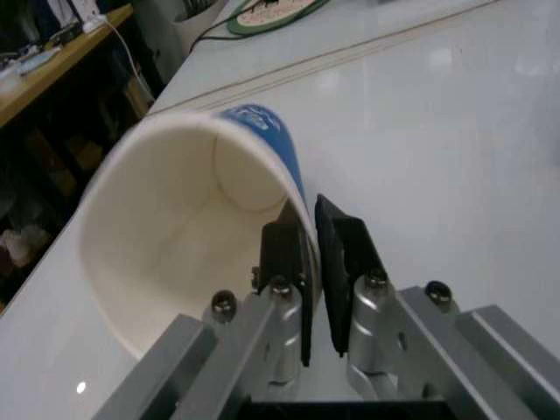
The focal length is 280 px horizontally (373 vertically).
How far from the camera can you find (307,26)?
0.39 m

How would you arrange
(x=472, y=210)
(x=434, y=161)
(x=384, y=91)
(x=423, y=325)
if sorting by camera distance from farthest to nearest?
(x=384, y=91)
(x=434, y=161)
(x=472, y=210)
(x=423, y=325)

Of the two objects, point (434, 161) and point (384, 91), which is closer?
point (434, 161)

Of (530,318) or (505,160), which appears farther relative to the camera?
(505,160)

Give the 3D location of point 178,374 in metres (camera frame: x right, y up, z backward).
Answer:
(-0.023, -0.028, -0.065)

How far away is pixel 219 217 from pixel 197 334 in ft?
0.36

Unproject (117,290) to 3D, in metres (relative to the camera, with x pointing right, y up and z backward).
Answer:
(-0.074, -0.027, -0.130)

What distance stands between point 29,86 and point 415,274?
119.5cm

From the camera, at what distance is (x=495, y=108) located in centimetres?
19.6

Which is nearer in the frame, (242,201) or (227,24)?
(242,201)

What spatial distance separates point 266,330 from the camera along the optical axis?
7.1 cm

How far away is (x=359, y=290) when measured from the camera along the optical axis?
0.276ft

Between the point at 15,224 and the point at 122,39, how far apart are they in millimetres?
957

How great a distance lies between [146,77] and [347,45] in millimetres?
1357

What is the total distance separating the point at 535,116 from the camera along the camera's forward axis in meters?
0.18

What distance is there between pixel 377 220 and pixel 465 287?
0.176 feet

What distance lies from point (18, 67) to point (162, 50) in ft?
5.62

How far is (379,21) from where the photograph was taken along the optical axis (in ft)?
1.08

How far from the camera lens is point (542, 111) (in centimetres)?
18.2

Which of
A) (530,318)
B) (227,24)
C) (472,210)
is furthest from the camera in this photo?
(227,24)

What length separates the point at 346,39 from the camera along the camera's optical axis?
0.33 m

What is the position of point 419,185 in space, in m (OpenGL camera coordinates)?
(0.090, 0.013, -0.179)

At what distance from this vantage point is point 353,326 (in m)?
0.09
